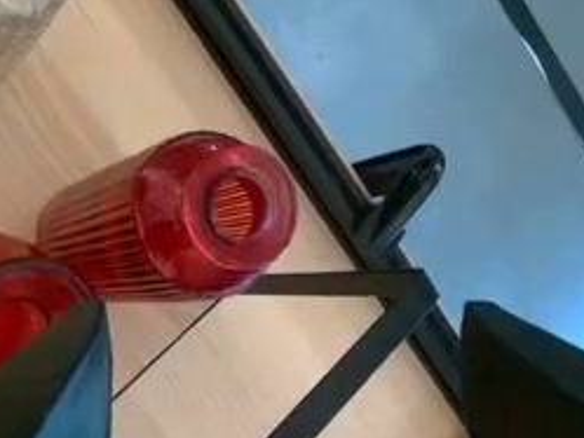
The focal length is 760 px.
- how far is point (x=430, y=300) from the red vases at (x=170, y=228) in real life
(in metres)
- 0.083 meters
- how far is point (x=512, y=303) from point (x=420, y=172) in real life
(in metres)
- 1.368 meters
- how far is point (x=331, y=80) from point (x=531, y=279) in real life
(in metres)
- 0.668 meters
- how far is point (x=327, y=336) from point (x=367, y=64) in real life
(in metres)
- 1.205 meters
